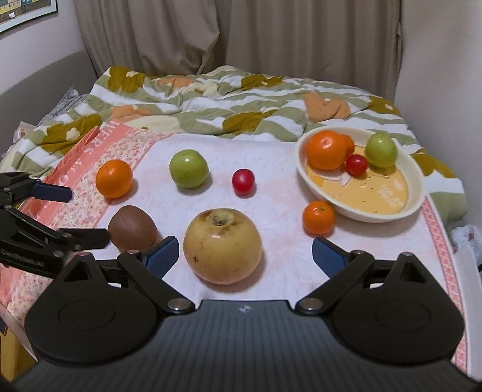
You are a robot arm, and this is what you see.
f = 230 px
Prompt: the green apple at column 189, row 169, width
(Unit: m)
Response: 0.050 meters

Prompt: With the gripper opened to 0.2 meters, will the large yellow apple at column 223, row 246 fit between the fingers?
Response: yes

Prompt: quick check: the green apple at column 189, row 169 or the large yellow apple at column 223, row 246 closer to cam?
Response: the large yellow apple

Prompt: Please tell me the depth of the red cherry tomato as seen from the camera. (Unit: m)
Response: 0.286 meters

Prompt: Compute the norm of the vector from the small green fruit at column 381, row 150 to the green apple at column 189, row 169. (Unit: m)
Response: 0.272 meters

